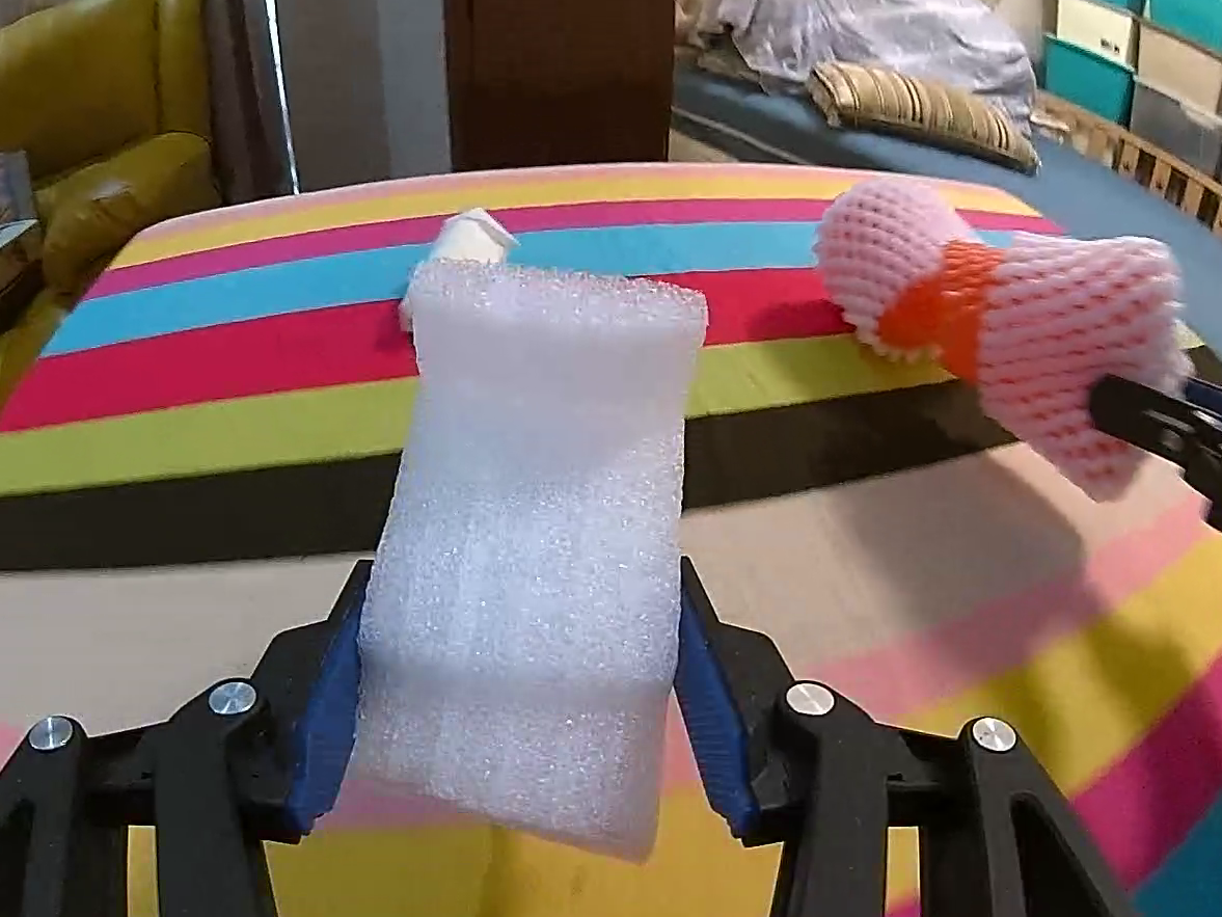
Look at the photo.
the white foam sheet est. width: 4.9 cm
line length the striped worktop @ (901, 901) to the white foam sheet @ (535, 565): 11.9 cm
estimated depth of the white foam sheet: 10.1 cm
